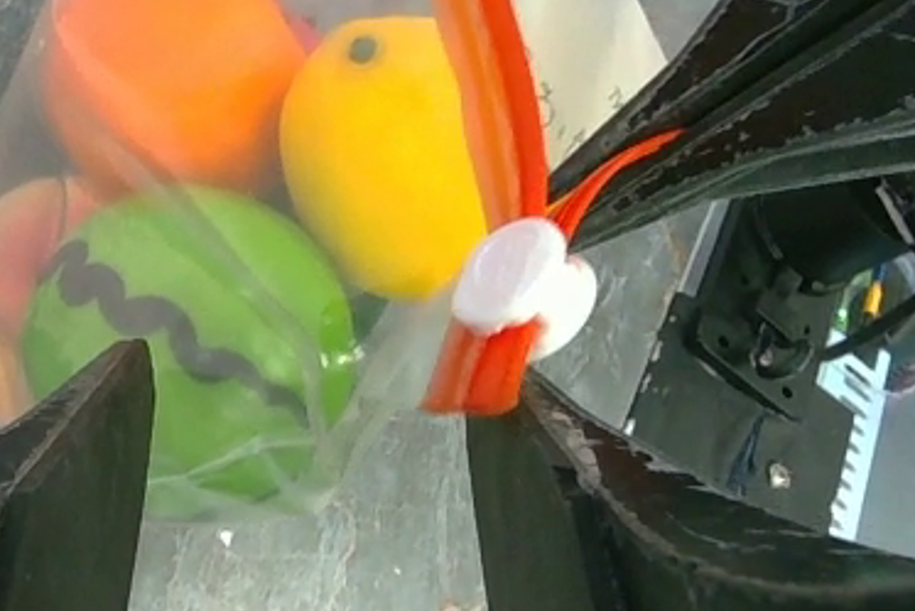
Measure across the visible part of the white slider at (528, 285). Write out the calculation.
True size ≈ 1.3 cm
Edges: (508, 327), (558, 228)
Size in pixels = √((558 - 508)² + (327 - 228)²) = 111 px
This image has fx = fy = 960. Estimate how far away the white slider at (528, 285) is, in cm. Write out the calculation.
Depth = focal length · true size / size in pixels = 960 · 1.3 / 111 = 11.2 cm
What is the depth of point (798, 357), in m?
0.453
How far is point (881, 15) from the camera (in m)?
0.118
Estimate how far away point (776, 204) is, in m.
0.467
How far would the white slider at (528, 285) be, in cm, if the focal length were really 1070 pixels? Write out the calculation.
Depth = focal length · true size / size in pixels = 1070 · 1.3 / 111 = 12.5 cm
